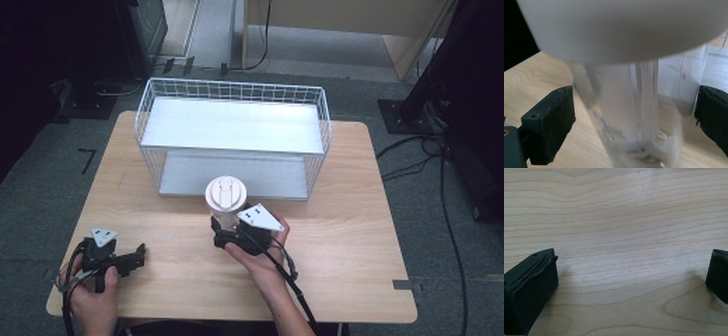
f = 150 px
(1) Calculate the distance from the surface at <565, 64> to the surface at <721, 124>.
A: 31.9 cm
B: 21.5 cm
Solution: A
(2) Calculate the distance from the surface at <575, 107> to the surface at <528, 85>.
A: 61.0 cm
B: 13.8 cm
C: 29.0 cm
Solution: B
(3) Calculate the distance from the surface at <564, 73> to the surface at <514, 117>.
A: 11.6 cm
B: 24.7 cm
C: 5.4 cm
D: 52.6 cm
Solution: A
(4) Is the surface at <528, 85> less than 20 cm out from the lens?
A: No
B: Yes
Solution: A
(5) How far from the camera would you say the surface at <564, 73> is?
A: 31.6 cm
B: 47.2 cm
Solution: A
(6) Estimate depth: the surface at <565, 64>.
A: 33.9 cm
B: 65.6 cm
Solution: A
